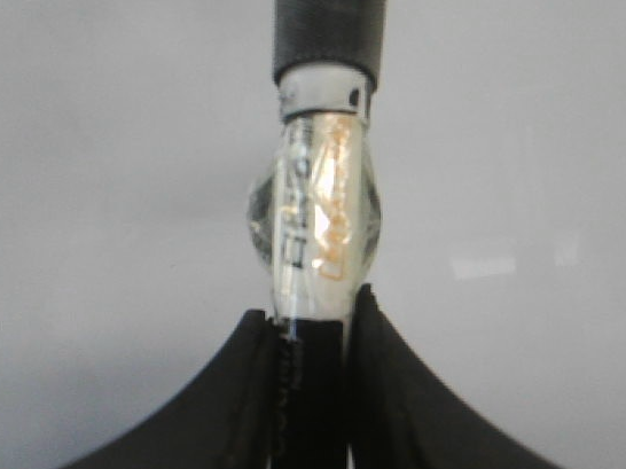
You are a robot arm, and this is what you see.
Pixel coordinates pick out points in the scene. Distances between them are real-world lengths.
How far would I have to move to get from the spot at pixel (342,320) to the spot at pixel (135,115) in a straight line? They're about 180mm apart.
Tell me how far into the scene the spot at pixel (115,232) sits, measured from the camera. That's 280mm.
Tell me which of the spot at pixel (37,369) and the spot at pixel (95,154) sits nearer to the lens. The spot at pixel (95,154) is closer.
